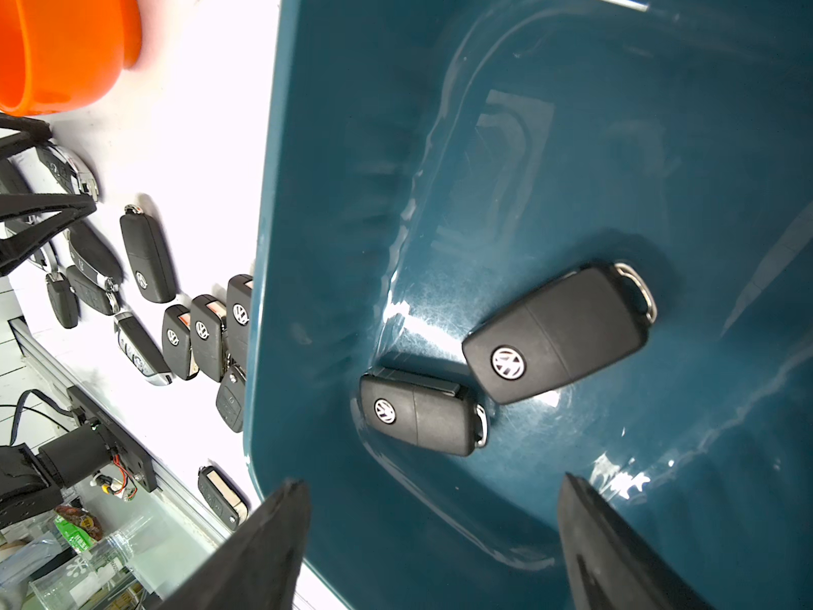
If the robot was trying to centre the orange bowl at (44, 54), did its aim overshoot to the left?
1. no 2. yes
1.
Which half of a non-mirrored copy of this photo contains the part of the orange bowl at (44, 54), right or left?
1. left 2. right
1.
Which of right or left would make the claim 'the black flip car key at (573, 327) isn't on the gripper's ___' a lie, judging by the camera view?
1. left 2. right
2.
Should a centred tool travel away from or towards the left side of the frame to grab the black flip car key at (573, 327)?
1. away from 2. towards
1.
